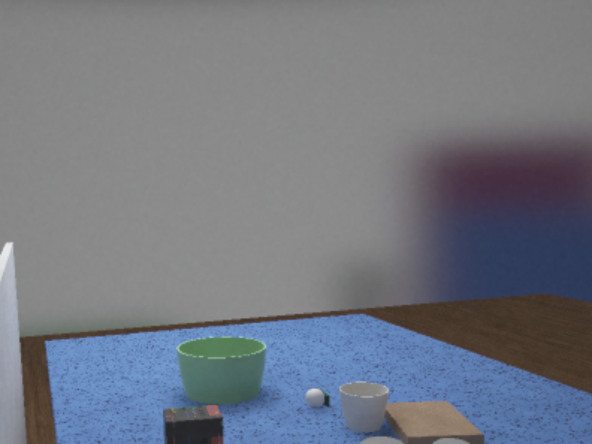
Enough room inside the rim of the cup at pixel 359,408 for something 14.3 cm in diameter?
no
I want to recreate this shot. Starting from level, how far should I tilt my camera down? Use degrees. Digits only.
3
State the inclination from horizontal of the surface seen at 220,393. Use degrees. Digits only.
76
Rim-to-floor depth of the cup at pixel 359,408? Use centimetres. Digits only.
7.1
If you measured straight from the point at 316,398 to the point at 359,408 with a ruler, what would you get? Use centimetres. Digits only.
15.8
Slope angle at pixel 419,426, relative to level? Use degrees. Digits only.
0
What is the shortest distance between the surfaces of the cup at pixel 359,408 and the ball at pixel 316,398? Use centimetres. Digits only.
8.1
